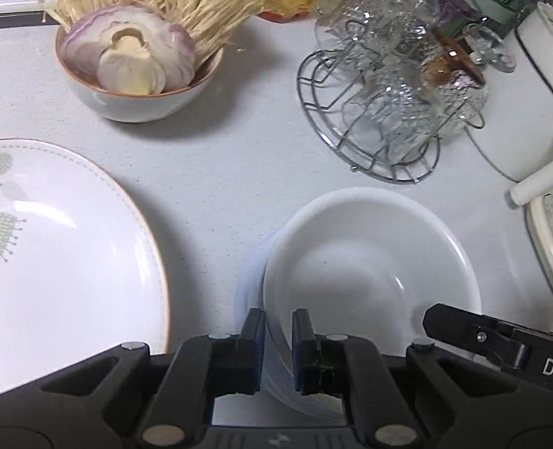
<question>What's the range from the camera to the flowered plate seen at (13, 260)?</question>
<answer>Approx. 0.193m</answer>
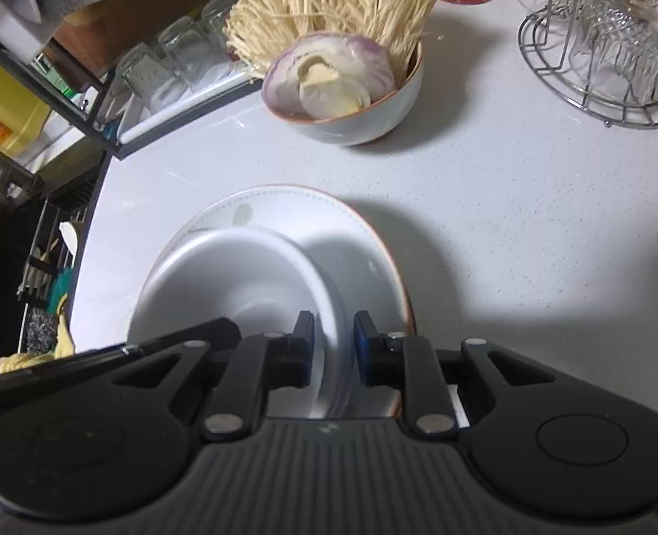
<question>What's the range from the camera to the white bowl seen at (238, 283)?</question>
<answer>Approx. 0.178m</answer>
